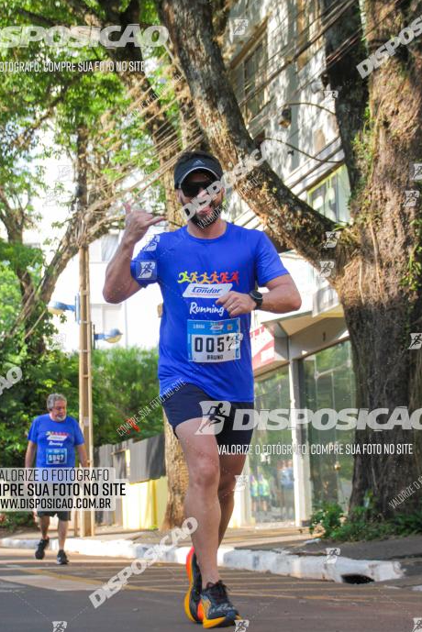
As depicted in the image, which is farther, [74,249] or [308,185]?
[74,249]

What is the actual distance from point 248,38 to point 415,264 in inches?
533

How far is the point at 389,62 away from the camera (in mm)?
10387

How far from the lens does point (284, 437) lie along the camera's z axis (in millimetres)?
20916

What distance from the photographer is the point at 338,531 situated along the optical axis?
991 cm

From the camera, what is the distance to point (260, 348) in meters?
21.7

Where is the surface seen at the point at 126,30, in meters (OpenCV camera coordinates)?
(-1.43, -4.80, 17.40)

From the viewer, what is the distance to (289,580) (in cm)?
885

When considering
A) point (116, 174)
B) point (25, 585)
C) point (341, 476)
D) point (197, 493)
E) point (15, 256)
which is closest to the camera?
point (197, 493)

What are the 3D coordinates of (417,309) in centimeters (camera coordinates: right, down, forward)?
(200, -6, 1010)

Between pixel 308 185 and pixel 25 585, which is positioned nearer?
pixel 25 585

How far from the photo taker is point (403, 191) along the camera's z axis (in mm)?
10192

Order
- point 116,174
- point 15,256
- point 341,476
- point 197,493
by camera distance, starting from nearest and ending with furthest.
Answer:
point 197,493
point 341,476
point 116,174
point 15,256

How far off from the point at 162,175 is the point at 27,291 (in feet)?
34.3

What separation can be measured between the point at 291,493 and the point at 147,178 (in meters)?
7.15

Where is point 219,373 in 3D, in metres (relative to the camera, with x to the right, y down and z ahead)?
(0.04, 0.28, 5.07)

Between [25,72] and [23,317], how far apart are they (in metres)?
9.64

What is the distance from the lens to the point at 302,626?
4.77 meters

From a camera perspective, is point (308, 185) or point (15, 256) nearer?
point (308, 185)

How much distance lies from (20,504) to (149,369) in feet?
79.6

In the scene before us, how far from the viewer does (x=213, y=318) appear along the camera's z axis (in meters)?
5.04

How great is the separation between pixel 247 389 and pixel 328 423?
14.0 meters

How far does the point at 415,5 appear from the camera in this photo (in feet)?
33.5
